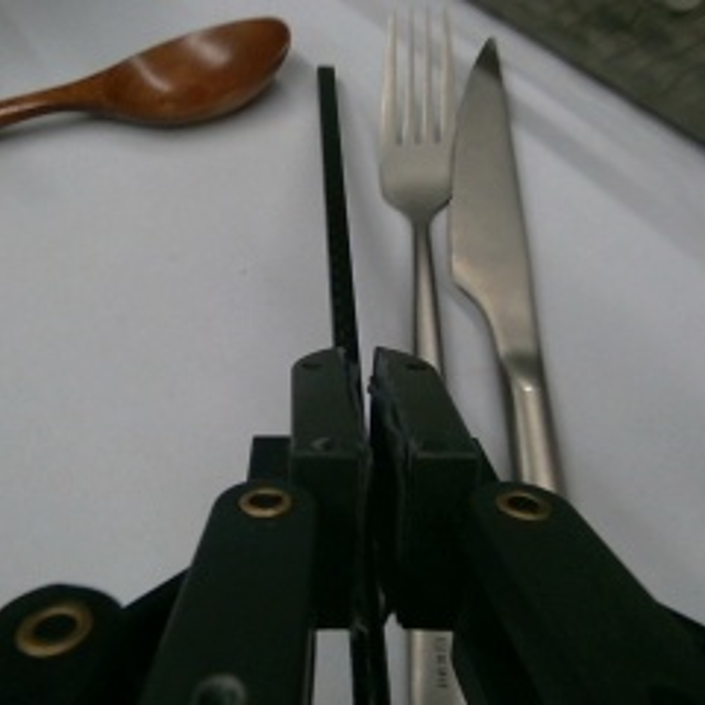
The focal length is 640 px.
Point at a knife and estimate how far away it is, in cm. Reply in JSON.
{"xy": [489, 262], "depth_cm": 17.1}
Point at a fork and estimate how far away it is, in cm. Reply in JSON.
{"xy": [415, 101], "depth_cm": 20.8}
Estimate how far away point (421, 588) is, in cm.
7.7
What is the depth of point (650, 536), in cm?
13.6
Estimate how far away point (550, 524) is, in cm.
6.6
